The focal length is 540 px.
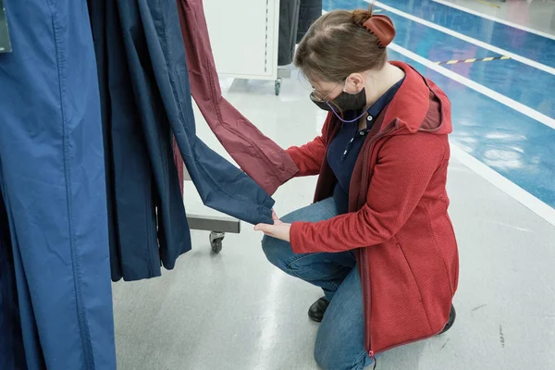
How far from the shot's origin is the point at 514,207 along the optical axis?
2.47 meters

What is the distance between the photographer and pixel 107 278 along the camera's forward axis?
0.99 m

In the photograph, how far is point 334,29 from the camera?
1255mm

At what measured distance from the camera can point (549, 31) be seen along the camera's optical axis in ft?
18.7

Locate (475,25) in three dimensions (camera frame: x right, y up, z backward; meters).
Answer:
(2.13, 1.72, -5.86)

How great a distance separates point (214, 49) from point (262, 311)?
2120 millimetres

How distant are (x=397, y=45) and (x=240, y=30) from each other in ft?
6.72

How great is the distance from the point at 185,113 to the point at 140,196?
0.21m

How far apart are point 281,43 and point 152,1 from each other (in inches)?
102

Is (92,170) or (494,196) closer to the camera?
(92,170)

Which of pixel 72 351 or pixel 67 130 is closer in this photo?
pixel 67 130

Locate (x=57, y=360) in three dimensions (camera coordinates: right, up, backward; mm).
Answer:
(-399, -319, -990)

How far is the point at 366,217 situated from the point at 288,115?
2.08 metres

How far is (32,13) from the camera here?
0.76 meters

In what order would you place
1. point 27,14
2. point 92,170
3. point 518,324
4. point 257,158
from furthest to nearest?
point 518,324 > point 257,158 > point 92,170 > point 27,14

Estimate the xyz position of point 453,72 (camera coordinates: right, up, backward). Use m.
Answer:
(1.39, 0.88, -4.28)

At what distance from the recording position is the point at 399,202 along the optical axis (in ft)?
4.32

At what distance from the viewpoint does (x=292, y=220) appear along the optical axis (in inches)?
68.0

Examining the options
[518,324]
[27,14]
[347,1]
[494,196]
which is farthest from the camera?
[347,1]

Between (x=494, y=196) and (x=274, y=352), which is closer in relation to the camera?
(x=274, y=352)

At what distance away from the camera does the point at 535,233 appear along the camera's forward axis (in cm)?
229

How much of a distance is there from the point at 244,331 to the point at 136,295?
42 cm

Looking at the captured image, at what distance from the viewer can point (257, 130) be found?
1457mm
